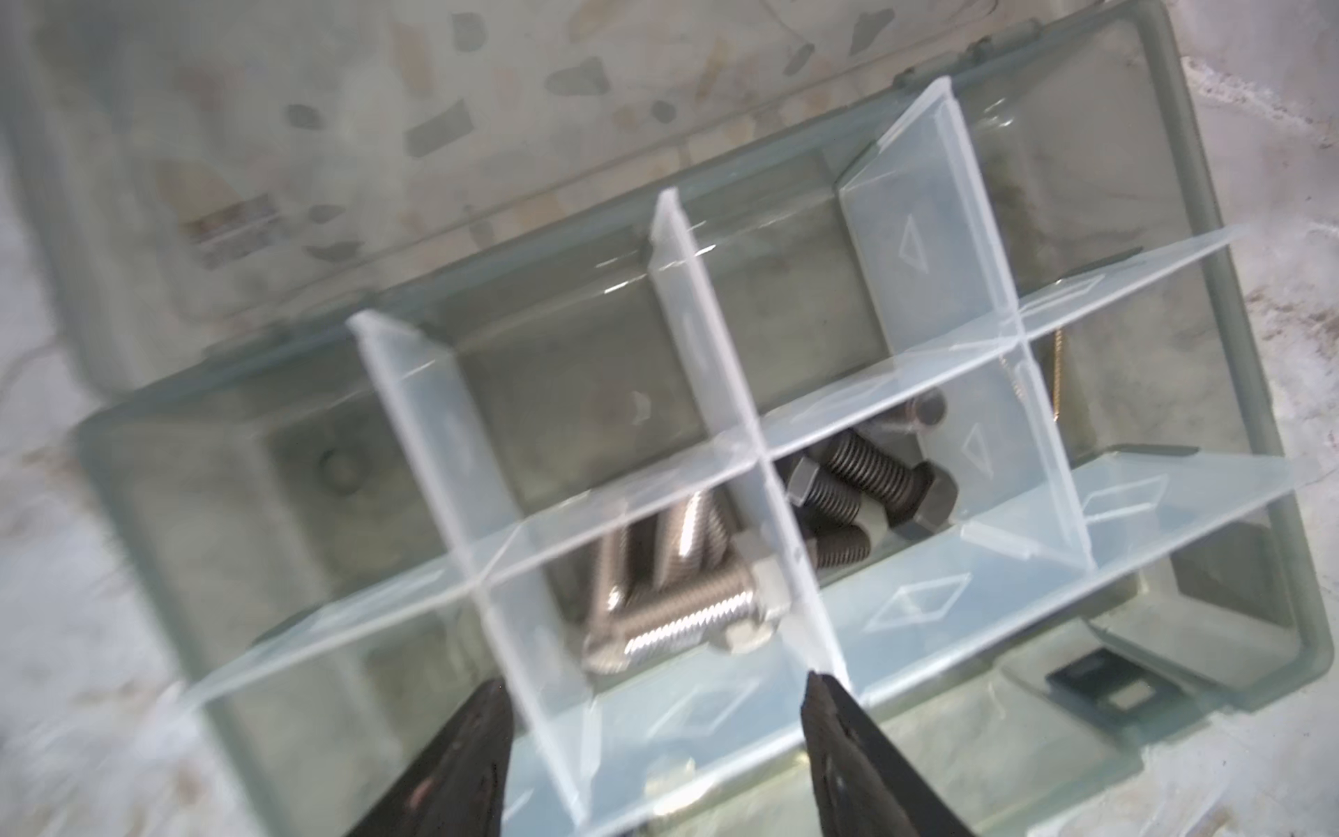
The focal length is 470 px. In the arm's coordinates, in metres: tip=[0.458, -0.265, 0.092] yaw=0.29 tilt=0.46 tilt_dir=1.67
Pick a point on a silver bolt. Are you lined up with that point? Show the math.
Silver bolt: at (662, 623)
Spot straight below the gripper: (644, 635)
Gap right in the image ≈ 0.005 m
Gap up in the image ≈ 0.003 m
Image right, in the arm's axes = (cos(yaw), sin(yaw)) = (cos(0.29), sin(0.29)) = (0.958, 0.286)
Image up, in the arm's axes = (-sin(yaw), cos(yaw)) = (-0.286, 0.958)
Move = gap right * image right + gap up * image up = 0.005 * (0.958, 0.286) + 0.003 * (-0.286, 0.958) = (0.004, 0.004) m
Target = tip + move = (0.458, -0.265) + (0.004, 0.004) = (0.462, -0.261) m
Length of the move = sqrt(0.004^2 + 0.004^2) = 0.006 m
Lined up (within 0.02 m)? 0.006 < 0.02, so yes
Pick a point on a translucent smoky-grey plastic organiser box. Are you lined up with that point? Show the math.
Translucent smoky-grey plastic organiser box: at (621, 751)
Spot straight below the gripper: (644, 635)
Gap right in the image ≈ -0.006 m
Gap up in the image ≈ -0.035 m
Image right, in the arm's axes = (cos(yaw), sin(yaw)) = (cos(0.29), sin(0.29)) = (0.958, 0.286)
Image up, in the arm's axes = (-sin(yaw), cos(yaw)) = (-0.286, 0.958)
Move = gap right * image right + gap up * image up = -0.006 * (0.958, 0.286) + (-0.035) * (-0.286, 0.958) = (0.004, -0.035) m
Target = tip + move = (0.458, -0.265) + (0.004, -0.035) = (0.462, -0.300) m
Length of the move = sqrt(0.004^2 + (-0.035)^2) = 0.035 m
Lined up (within 0.02 m)? 0.035 >= 0.02, so no
